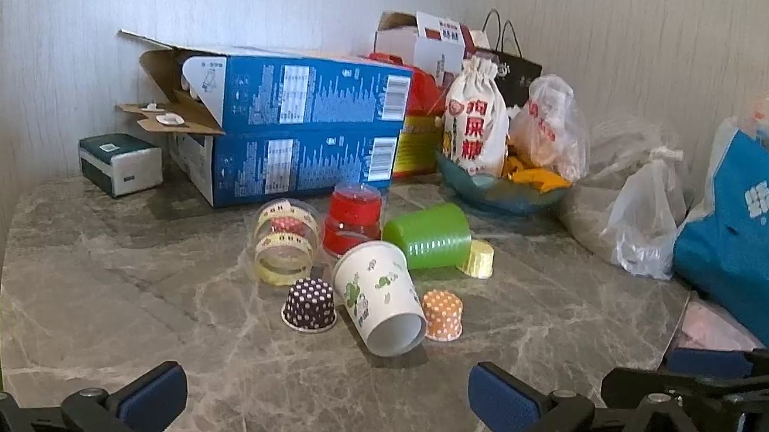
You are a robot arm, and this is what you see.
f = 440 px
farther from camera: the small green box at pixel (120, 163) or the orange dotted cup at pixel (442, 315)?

the small green box

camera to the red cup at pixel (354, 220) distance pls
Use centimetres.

approx. 47.3 centimetres

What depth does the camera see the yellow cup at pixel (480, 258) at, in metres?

approx. 0.485 metres

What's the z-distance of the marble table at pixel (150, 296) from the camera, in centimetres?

approx. 39.0 centimetres

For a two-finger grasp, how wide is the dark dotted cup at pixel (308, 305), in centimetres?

approx. 4.5 centimetres

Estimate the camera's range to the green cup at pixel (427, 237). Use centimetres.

approx. 45.7 centimetres

